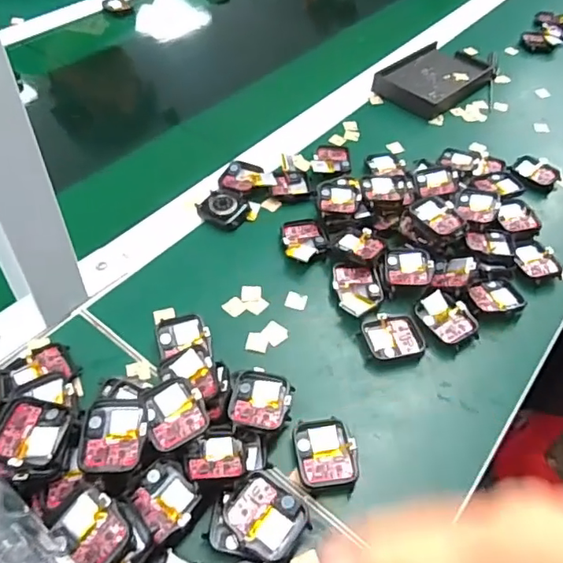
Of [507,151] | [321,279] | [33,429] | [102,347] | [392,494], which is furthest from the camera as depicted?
[507,151]

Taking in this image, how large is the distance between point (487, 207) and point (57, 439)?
397mm

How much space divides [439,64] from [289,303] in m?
0.424

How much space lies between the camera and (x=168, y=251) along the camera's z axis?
47.8cm

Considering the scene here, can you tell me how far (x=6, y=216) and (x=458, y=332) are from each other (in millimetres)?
327

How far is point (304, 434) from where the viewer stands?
14.22 inches

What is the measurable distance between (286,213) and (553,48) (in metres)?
0.525

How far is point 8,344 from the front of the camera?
0.396 m

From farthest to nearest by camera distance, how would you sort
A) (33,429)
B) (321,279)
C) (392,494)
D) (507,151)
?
(507,151)
(321,279)
(392,494)
(33,429)

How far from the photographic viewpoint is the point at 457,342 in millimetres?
415

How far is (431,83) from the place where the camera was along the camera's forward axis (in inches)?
25.75

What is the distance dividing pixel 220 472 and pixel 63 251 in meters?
0.188

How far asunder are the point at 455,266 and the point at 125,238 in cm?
28.4

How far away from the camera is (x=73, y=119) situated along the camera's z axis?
1.188 meters

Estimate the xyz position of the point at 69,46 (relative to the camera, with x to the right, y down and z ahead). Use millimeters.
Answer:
(-473, -523, 1171)

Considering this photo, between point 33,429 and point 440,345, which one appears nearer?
point 33,429

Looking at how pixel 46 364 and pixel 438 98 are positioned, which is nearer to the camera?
pixel 46 364

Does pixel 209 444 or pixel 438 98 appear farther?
pixel 438 98

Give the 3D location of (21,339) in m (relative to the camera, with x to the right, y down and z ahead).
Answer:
(-0.192, 0.042, 0.400)

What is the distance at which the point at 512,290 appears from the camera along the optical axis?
451 mm

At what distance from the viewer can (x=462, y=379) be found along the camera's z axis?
0.403m

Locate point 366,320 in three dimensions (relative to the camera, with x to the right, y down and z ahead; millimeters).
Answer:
(66, 29, 426)

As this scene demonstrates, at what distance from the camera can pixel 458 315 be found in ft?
1.410
